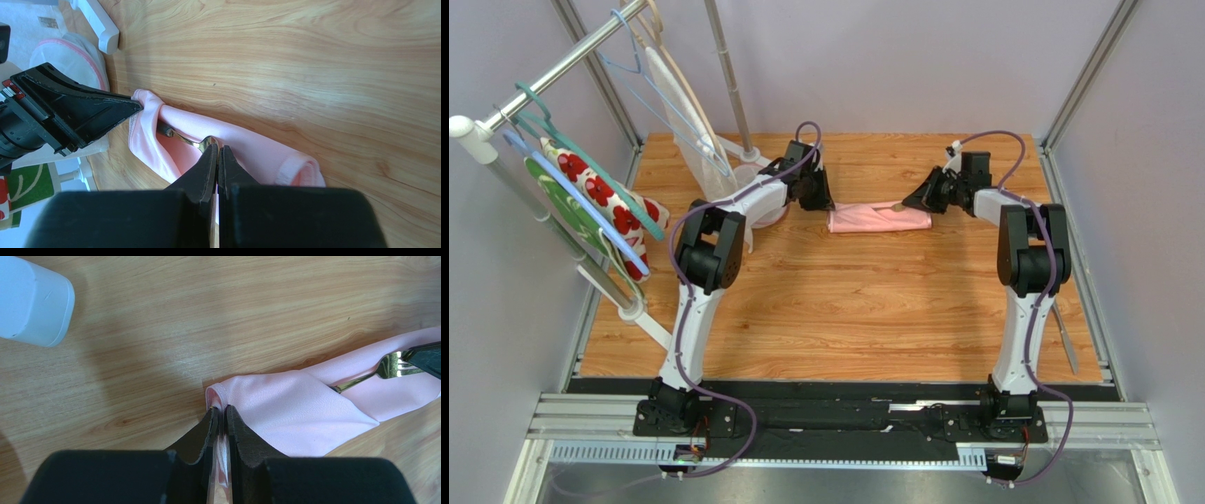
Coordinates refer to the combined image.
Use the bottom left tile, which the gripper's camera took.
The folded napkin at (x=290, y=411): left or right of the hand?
Right
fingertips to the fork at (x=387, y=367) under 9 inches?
Yes
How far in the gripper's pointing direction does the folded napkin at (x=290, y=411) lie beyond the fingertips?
0.008 meters
